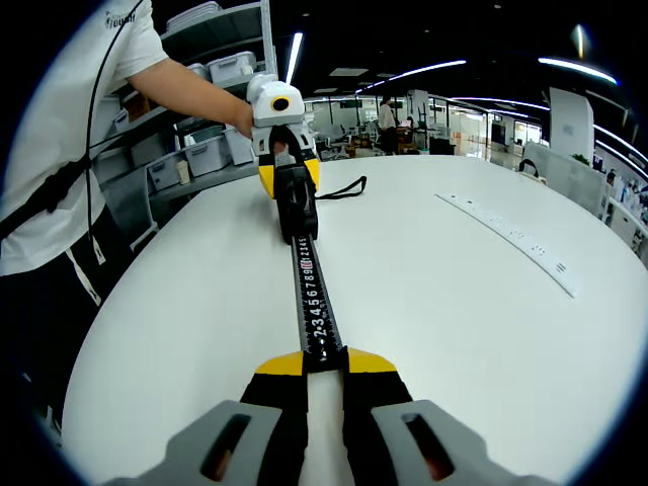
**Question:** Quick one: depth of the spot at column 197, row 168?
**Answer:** The depth is 120.9 cm.

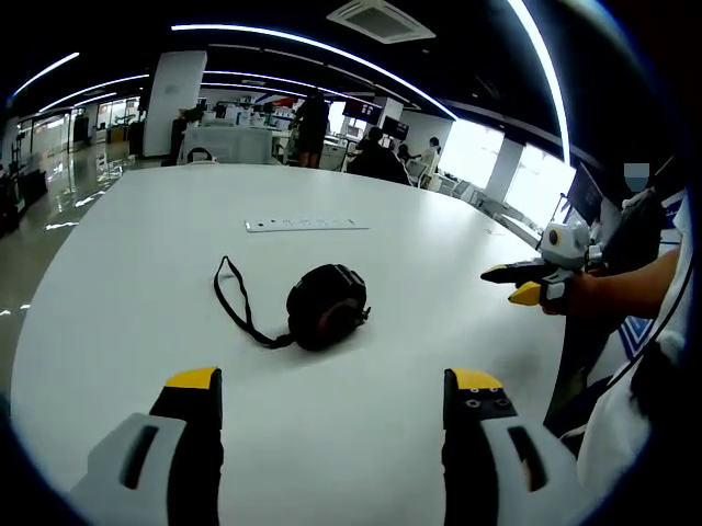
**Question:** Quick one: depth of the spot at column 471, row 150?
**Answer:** The depth is 500.6 cm.

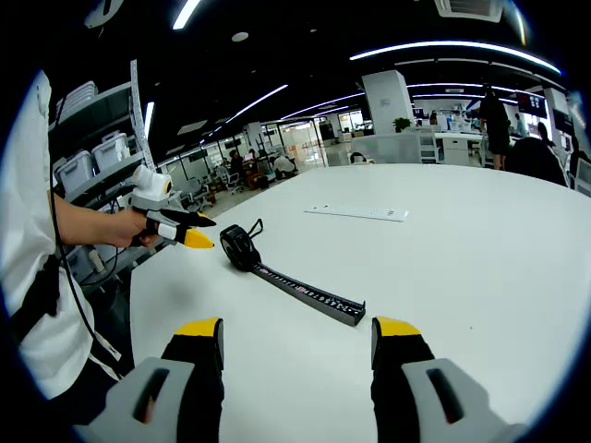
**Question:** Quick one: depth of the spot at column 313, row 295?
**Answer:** The depth is 26.2 cm.

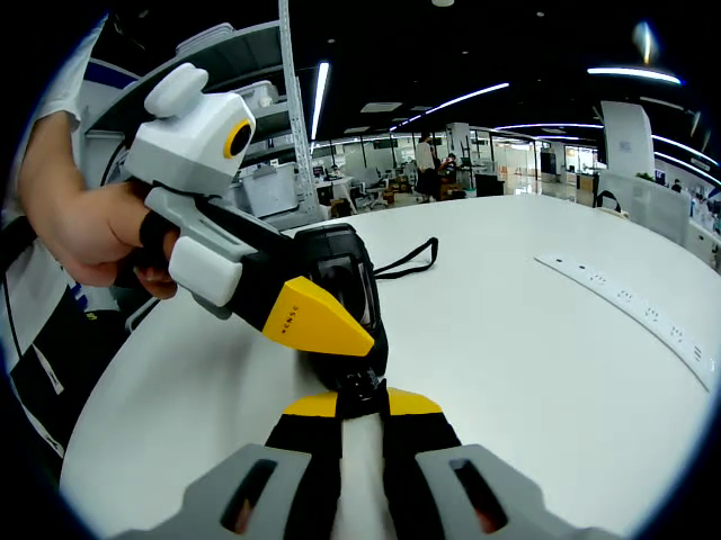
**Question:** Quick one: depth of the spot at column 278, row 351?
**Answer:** The depth is 17.0 cm.

